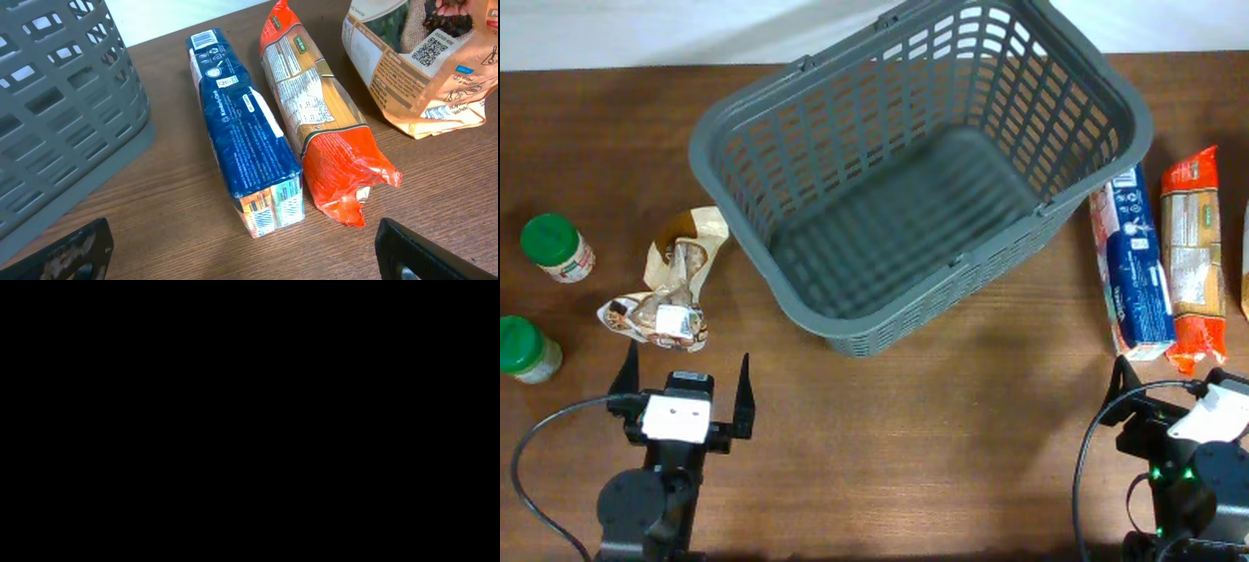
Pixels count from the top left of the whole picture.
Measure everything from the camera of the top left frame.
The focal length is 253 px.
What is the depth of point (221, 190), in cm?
26.3
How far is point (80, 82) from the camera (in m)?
0.23
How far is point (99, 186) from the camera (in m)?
0.30
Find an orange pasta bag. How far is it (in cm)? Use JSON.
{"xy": [319, 125], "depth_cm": 22.6}
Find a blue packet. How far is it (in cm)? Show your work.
Location: (242, 140)
Opposite edges: (211, 141), (274, 117)
Span in the image = sqrt((274 - 211)**2 + (141 - 117)**2) = 67 px
Physical span ~ 5.7 cm
Depth = focal length * physical span / span in the image = 253 * 5.7 / 67 = 21.5 cm
